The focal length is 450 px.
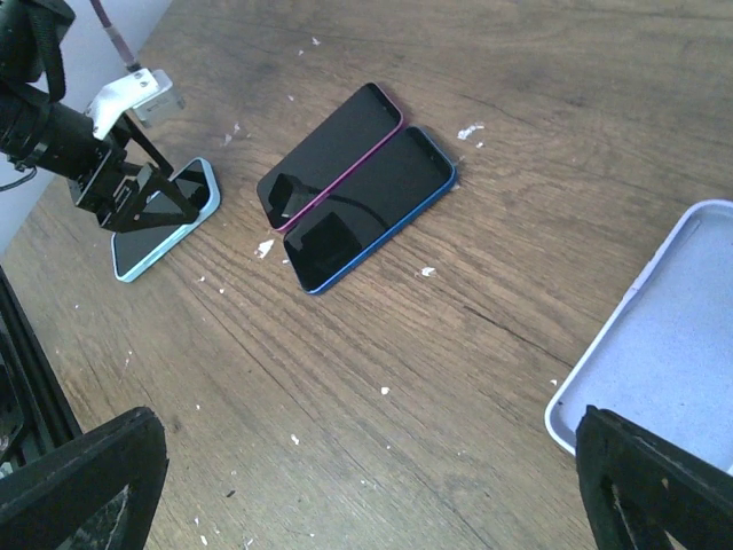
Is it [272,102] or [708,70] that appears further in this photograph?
[272,102]

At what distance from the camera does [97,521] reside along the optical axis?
0.078 m

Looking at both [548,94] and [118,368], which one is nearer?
[548,94]

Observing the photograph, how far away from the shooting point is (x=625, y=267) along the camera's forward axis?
0.819 feet

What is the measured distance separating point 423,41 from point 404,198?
0.536 feet

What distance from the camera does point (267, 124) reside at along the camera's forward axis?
1.517ft

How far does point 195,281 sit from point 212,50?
0.332 m

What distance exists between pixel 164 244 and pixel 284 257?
16.0cm

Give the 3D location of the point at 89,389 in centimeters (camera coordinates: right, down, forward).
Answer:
(-28.5, 11.8, 45.9)

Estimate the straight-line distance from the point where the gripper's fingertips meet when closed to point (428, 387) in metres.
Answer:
0.195

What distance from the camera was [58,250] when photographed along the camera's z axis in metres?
0.599

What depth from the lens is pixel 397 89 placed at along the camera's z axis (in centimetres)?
38.6

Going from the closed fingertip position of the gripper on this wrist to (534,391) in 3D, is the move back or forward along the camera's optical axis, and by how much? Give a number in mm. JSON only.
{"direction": "forward", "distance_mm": 156}

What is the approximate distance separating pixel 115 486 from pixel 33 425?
53.1 centimetres

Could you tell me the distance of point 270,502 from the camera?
0.310 metres

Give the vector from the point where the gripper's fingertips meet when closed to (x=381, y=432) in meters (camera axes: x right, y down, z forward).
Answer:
(0.010, 0.067, 0.193)

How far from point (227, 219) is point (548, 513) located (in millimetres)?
360

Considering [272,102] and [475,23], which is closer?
[475,23]

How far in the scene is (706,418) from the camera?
0.208 m

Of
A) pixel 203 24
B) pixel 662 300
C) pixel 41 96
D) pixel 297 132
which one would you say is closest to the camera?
pixel 662 300

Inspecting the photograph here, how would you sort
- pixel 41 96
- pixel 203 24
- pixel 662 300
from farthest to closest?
pixel 203 24, pixel 41 96, pixel 662 300

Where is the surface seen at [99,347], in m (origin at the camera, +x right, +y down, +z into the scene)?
(-0.285, 0.078, 0.476)

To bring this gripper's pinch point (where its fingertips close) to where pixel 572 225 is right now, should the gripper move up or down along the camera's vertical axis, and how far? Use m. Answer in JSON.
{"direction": "up", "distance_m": 0.065}

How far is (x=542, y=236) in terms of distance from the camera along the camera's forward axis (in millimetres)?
279

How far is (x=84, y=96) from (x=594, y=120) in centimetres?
77.5

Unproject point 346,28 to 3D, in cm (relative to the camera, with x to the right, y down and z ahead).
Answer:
(-1.8, -25.2, 45.3)

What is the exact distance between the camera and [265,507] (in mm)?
312
